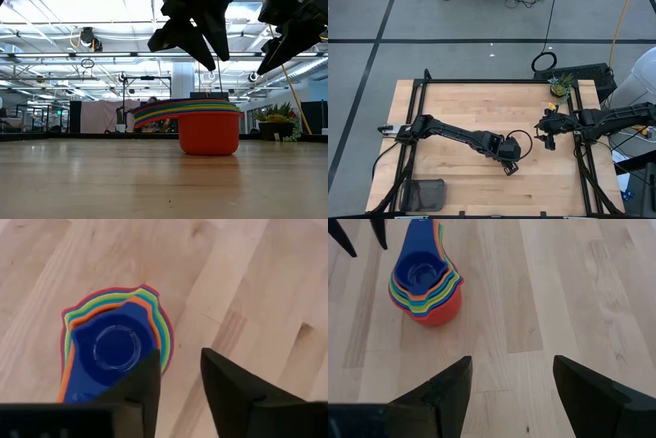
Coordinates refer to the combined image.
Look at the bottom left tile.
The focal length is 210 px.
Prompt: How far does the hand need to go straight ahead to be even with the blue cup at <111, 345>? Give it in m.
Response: approx. 0.044 meters

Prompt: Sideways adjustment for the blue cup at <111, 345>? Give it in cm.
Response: 4.7 centimeters to the left

